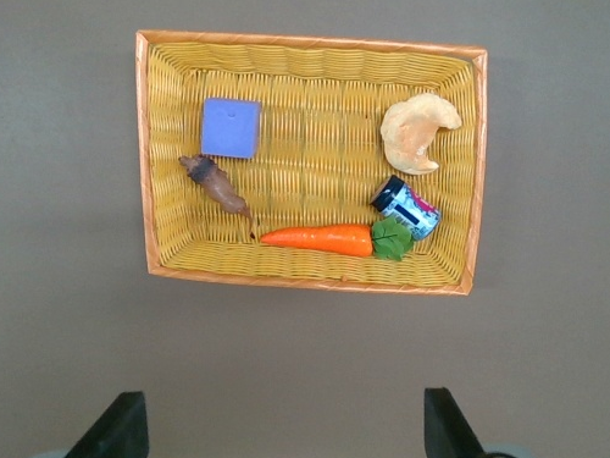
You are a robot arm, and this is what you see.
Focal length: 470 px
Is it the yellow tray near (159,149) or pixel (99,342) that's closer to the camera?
the yellow tray near (159,149)
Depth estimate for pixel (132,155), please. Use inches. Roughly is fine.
24 in
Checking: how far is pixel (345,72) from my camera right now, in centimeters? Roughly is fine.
57 cm
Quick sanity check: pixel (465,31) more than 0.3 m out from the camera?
yes
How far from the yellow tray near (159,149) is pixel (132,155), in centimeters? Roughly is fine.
7 cm
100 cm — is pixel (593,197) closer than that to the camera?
yes
